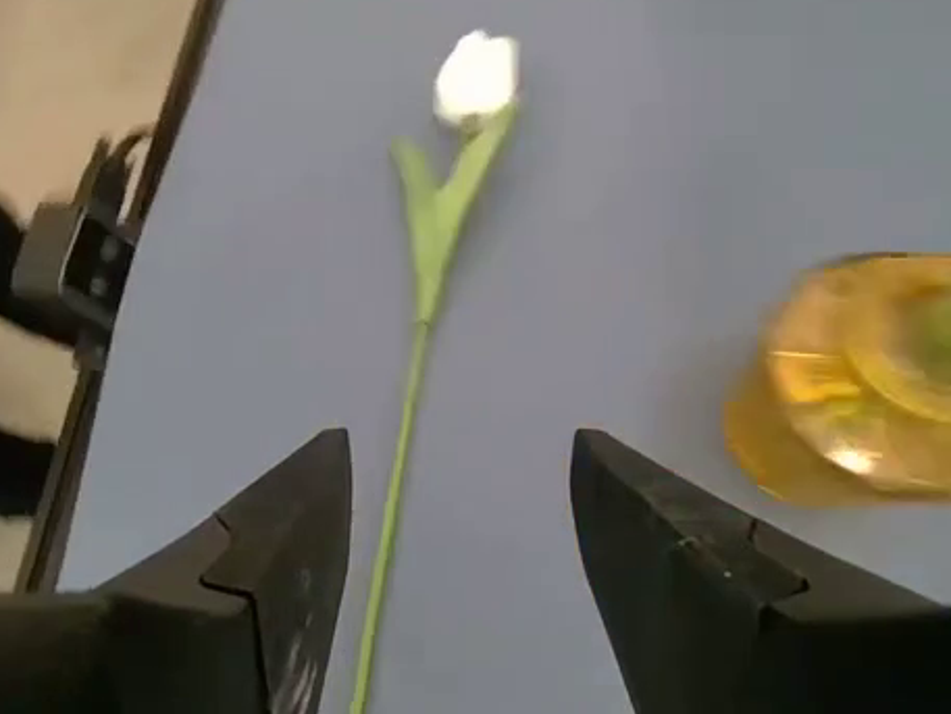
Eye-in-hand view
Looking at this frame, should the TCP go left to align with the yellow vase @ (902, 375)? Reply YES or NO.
NO.

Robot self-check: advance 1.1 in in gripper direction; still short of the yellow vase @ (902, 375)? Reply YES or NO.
YES.

